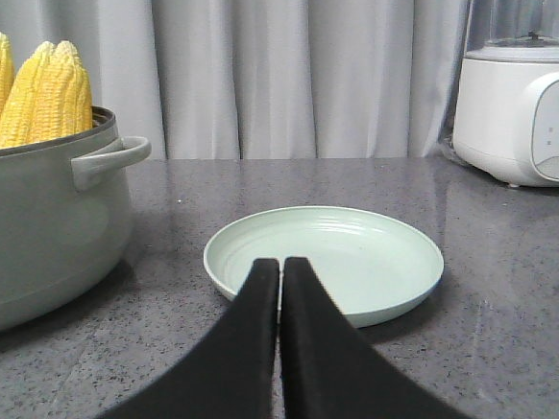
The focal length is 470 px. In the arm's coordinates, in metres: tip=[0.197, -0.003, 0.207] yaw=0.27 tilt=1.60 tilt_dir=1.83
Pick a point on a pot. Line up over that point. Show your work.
Pot: pixel (53, 200)
Spot straight below the gripper: below the image
Offset right in the image ≈ -0.154 m
Offset up in the image ≈ 0.200 m
Image right, in the arm's axes = (cos(yaw), sin(yaw)) = (cos(0.27), sin(0.27)) = (0.964, 0.267)
Image up, in the arm's axes = (-sin(yaw), cos(yaw)) = (-0.267, 0.964)
Move = offset right · image right + offset up · image up = -0.154 · (0.964, 0.267) + 0.200 · (-0.267, 0.964) = (-0.202, 0.152) m
New position = tip + move = (0.197, -0.003) + (-0.202, 0.152) = (-0.005, 0.149) m
Distance to move = √((-0.202)² + 0.152²) = 0.253 m
Lined up before the move (within 0.02 m)? 0.253 ≥ 0.02, so no
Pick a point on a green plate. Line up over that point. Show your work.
Green plate: pixel (376, 266)
Spot straight below the gripper: below the image
Offset right in the image ≈ 0.083 m
Offset up in the image ≈ 0.262 m
Image right, in the arm's axes = (cos(yaw), sin(yaw)) = (cos(0.27), sin(0.27)) = (0.964, 0.267)
Image up, in the arm's axes = (-sin(yaw), cos(yaw)) = (-0.267, 0.964)
Move = offset right · image right + offset up · image up = 0.083 · (0.964, 0.267) + 0.262 · (-0.267, 0.964) = (0.010, 0.275) m
New position = tip + move = (0.197, -0.003) + (0.010, 0.275) = (0.207, 0.272) m
Distance to move = √(0.010² + 0.275²) = 0.275 m
Lined up before the move (within 0.02 m)? 0.275 ≥ 0.02, so no
